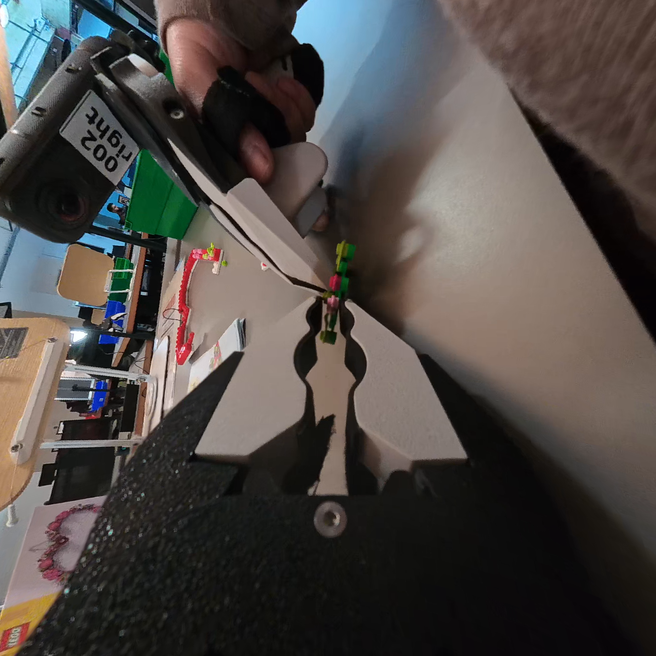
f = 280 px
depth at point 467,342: 105 millimetres
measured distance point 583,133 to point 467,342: 66 millimetres
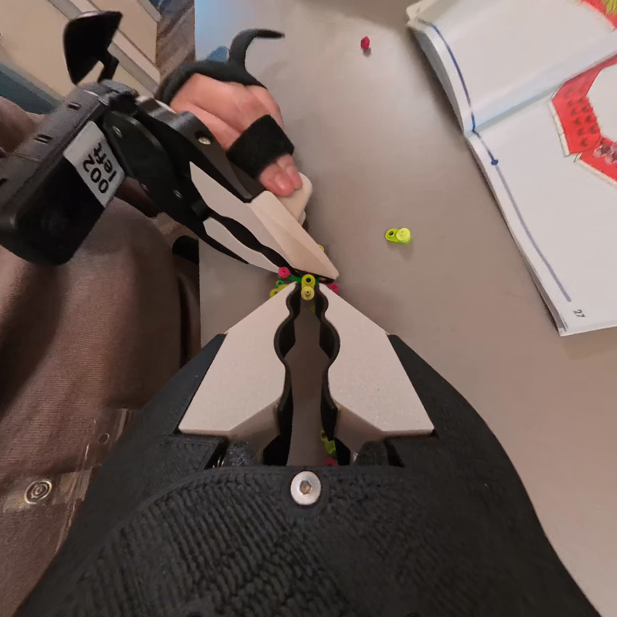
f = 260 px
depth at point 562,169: 125 millimetres
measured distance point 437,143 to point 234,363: 180 millimetres
